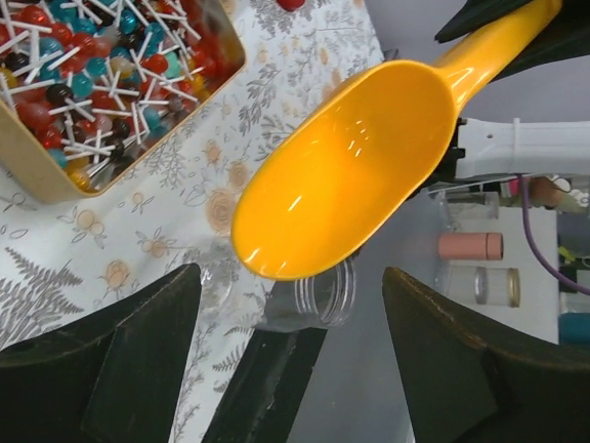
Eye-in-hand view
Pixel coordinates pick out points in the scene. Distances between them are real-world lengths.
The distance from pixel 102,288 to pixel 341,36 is 486 mm.
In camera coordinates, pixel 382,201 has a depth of 180 mm.
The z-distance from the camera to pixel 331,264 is 166 mm.
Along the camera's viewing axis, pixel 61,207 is 255 mm out.
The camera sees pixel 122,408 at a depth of 82 mm.
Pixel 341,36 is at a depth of 585 mm.
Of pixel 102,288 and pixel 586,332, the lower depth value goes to pixel 102,288.
